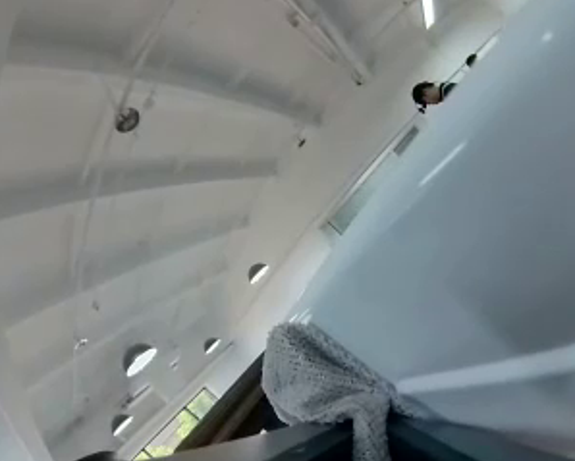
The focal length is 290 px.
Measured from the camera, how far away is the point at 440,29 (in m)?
4.430

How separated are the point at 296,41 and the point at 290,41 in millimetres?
110

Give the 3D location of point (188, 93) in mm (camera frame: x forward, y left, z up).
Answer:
(3210, 1125, 1480)

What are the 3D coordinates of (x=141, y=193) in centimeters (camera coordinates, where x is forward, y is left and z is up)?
(401.8, 196.2, 50.9)

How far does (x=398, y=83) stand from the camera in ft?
17.147

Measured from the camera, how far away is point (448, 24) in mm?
4301

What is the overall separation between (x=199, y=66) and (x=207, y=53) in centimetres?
16.7

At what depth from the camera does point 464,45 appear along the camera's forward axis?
426.6 centimetres

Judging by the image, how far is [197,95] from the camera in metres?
3.331

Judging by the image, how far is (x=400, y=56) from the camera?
5044mm

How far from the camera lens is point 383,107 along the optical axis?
216.12 inches

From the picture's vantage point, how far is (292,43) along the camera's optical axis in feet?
12.095

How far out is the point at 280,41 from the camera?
3.532m

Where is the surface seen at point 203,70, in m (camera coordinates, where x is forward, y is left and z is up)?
(3.189, 0.981, 1.742)
